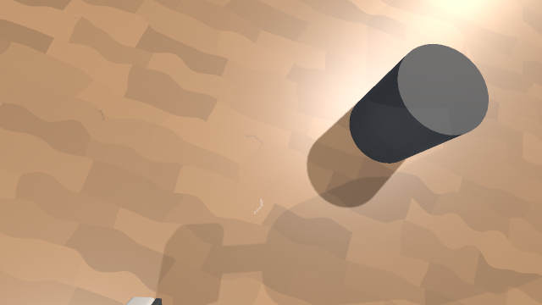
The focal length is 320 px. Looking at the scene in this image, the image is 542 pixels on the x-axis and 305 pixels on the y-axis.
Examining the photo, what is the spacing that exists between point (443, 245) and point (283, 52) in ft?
0.405

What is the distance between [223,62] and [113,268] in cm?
10.4

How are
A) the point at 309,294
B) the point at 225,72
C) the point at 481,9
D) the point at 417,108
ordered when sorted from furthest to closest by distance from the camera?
the point at 481,9, the point at 225,72, the point at 309,294, the point at 417,108

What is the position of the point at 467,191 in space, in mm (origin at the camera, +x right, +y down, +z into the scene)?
(99, 20, 164)

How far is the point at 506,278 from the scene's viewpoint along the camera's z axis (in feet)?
0.511

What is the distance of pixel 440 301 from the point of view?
0.485 feet

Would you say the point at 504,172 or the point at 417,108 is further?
the point at 504,172

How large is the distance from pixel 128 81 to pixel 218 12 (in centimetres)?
5.9

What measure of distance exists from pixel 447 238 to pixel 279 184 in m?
0.086

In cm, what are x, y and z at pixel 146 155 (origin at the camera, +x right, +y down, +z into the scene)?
(-5.5, 0.1, 14.3)

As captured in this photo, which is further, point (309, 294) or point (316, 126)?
point (316, 126)

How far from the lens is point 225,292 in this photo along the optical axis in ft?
0.441

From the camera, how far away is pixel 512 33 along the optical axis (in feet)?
0.645

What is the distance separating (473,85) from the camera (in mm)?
125

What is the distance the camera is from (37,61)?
146mm

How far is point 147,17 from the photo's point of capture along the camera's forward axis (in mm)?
161

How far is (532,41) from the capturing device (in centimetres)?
19.7
